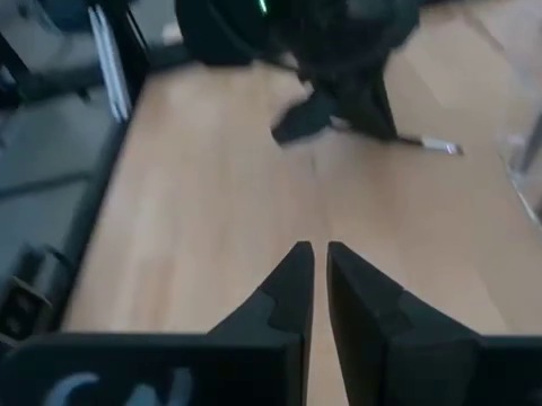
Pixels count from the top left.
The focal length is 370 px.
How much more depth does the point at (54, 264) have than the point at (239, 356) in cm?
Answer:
Roughly 31.6cm
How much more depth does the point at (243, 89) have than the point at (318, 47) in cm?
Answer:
Roughly 22.4cm
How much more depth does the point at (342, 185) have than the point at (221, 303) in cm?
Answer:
Roughly 5.3cm
